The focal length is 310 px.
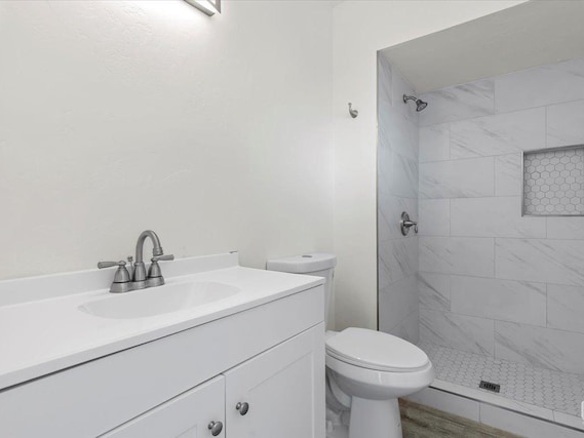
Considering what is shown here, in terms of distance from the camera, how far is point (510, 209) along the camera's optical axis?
2111 millimetres

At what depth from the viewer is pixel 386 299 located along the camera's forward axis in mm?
1888

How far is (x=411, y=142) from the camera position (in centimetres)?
234

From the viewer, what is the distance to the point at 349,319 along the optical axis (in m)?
1.88

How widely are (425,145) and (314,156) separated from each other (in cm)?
119

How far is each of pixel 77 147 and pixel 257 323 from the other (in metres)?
0.70

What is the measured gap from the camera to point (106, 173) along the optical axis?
3.09 feet

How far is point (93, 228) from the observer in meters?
0.92

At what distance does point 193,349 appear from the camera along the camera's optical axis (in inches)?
25.4

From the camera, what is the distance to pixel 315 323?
1008 millimetres

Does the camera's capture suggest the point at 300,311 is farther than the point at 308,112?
No

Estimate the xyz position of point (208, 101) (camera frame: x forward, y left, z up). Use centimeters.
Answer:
(123, 33, 47)

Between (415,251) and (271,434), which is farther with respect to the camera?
(415,251)

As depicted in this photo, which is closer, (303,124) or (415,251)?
(303,124)

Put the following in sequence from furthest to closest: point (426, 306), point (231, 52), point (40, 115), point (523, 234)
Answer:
point (426, 306) → point (523, 234) → point (231, 52) → point (40, 115)

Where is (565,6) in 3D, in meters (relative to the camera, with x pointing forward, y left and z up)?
(1.42, -1.30, 1.01)

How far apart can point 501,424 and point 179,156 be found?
77.5 inches

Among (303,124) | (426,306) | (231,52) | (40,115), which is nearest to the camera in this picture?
(40,115)

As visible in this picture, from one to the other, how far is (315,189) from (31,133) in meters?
1.28

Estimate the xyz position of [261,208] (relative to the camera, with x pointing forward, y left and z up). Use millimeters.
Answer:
(1450, 142, 49)

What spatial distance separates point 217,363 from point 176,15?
116 centimetres

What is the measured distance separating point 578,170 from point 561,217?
317 millimetres

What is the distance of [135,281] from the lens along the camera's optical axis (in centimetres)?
93
